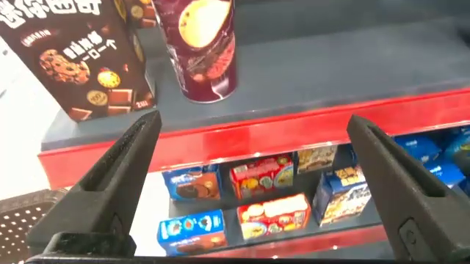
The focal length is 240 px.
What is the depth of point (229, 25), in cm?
21.2
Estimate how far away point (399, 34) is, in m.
0.33
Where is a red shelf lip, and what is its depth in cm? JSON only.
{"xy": [261, 136], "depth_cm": 24.8}
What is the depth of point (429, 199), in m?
0.07
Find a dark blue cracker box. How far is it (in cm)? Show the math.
Pixel: (192, 234)
Edges: (158, 240), (224, 228)
Size in the image = √((224 - 158)² + (240 - 228)²) = 67 px
Physical size ≈ 13.6 cm
Distance from the camera = focal length · physical size / size in the image = 240 · 13.6 / 67 = 48.7 cm
